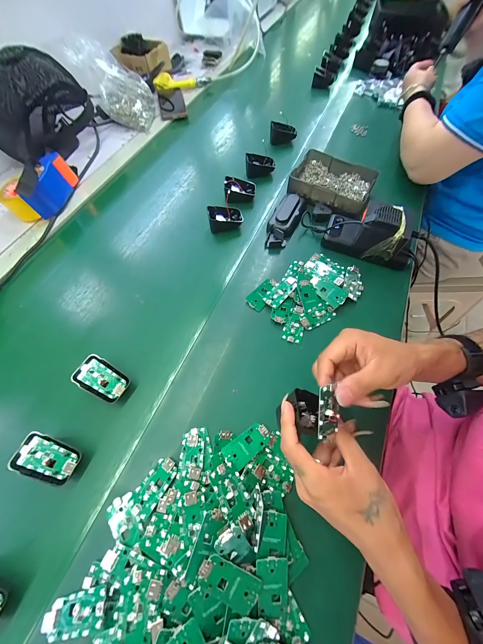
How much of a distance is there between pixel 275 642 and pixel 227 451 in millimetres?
171

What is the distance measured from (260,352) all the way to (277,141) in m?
0.592

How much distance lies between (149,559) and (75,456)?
146mm

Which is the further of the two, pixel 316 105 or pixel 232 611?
pixel 316 105

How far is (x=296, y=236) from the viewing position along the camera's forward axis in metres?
0.490

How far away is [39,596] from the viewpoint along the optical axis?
0.861 ft

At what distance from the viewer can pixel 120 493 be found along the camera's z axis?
0.966ft

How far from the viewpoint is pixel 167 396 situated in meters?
0.349

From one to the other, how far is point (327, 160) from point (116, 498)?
712 millimetres

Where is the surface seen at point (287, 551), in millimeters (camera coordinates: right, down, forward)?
(49, 247, 261)

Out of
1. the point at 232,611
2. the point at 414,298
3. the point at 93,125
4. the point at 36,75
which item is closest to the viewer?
the point at 232,611

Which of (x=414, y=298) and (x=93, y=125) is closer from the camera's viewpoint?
(x=93, y=125)

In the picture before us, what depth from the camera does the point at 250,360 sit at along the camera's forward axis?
14.56 inches

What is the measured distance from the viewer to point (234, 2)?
33.18 inches

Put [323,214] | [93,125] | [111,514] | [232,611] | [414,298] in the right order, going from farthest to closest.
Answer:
[414,298]
[93,125]
[323,214]
[111,514]
[232,611]

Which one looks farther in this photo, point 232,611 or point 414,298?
point 414,298

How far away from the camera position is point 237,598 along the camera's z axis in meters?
0.237

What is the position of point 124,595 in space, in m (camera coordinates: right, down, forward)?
(-0.116, 0.272, 0.242)

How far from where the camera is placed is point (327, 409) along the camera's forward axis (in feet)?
0.816

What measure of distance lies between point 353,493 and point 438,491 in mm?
216

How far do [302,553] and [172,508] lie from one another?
15.2cm

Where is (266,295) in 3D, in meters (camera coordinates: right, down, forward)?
(0.042, -0.045, 0.412)

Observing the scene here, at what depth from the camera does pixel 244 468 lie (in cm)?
28.9
